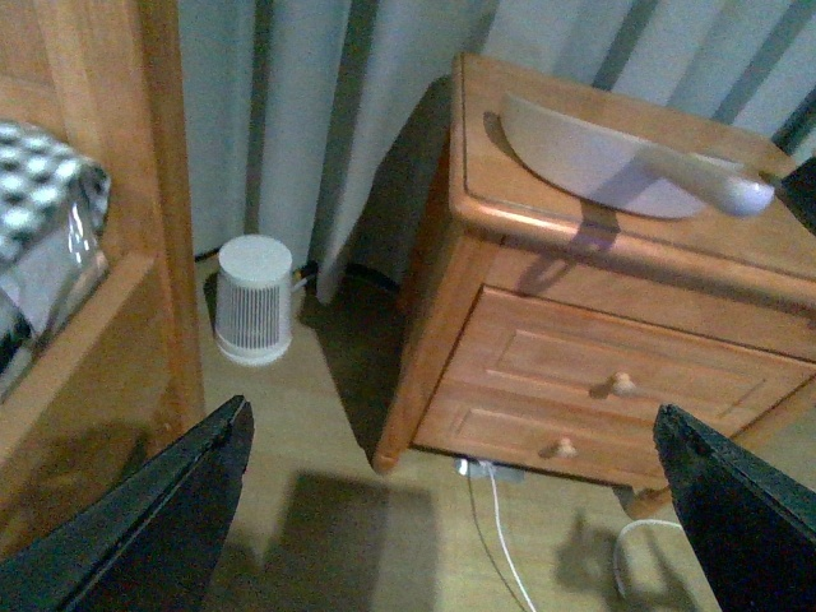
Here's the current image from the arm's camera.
So how long's the small white cylindrical appliance, in cm?
21.7 centimeters.
how wide would u say the small white cylindrical appliance is
I need it in cm.
11.5 centimeters.
How far is the checked cloth at pixel (40, 217) to the dustpan at pixel (599, 166), in cm?
40.1 centimeters.
Which lies at the greater depth: the dustpan or the small white cylindrical appliance?
The small white cylindrical appliance.
Give me the depth of the checked cloth. I need it in cm.
30.6 centimeters.
